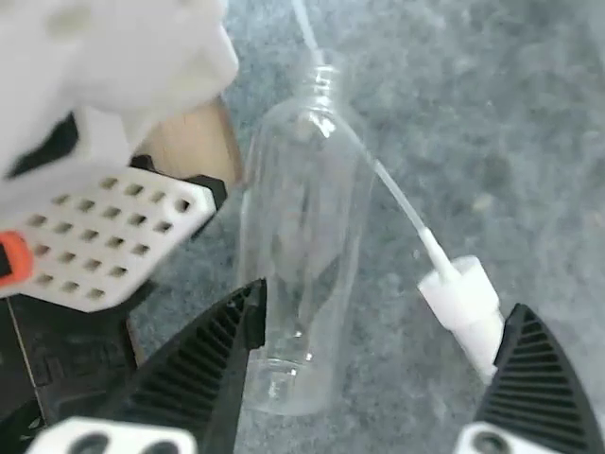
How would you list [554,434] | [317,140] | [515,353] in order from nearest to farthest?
[554,434] < [515,353] < [317,140]

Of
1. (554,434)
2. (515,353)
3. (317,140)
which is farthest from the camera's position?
(317,140)

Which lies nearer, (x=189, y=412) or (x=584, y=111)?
(x=189, y=412)

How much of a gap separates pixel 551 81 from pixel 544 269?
69mm

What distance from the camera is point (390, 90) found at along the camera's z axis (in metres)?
0.16

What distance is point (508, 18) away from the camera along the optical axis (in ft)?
0.51

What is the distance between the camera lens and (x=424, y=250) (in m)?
0.16

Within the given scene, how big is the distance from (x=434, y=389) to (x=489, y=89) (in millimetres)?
114

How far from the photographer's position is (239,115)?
157mm

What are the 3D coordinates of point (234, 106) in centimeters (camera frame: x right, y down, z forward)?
(-2.8, -4.5, 15.7)

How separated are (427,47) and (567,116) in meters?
0.06

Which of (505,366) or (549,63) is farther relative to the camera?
(549,63)

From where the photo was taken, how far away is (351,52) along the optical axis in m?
0.16

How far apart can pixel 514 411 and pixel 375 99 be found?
0.368 ft

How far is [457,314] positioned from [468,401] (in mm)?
46

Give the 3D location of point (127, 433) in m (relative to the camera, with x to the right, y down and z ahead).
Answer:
(-0.032, 0.035, 0.074)

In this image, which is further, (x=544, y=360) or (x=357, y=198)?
(x=357, y=198)

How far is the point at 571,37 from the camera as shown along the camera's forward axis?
156 mm

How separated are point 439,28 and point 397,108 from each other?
0.106ft

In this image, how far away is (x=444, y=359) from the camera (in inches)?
6.41

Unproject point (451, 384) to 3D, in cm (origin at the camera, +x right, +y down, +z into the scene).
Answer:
(5.4, 6.0, 16.3)

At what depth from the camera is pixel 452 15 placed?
0.16 meters

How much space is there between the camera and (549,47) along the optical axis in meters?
0.16
